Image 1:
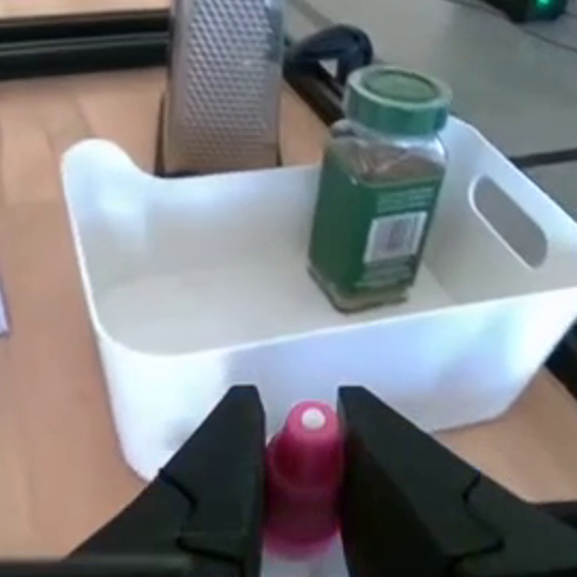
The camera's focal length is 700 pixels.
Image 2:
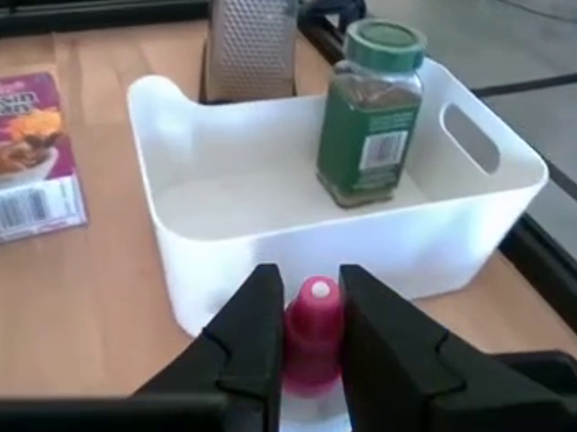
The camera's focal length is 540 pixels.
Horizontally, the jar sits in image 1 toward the right.
